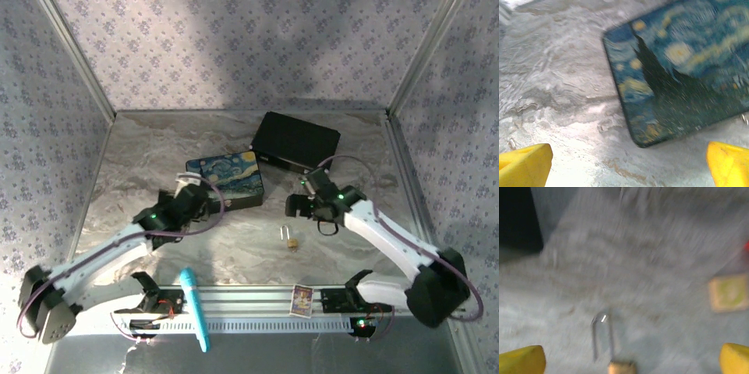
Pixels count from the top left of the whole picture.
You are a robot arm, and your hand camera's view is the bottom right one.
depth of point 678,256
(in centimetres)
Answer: roughly 18.9 cm
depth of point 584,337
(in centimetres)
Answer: roughly 21.5 cm
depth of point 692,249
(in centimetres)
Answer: roughly 18.6 cm
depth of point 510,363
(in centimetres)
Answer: roughly 7.3 cm
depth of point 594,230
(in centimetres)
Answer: roughly 20.9 cm
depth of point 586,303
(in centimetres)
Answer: roughly 21.4 cm
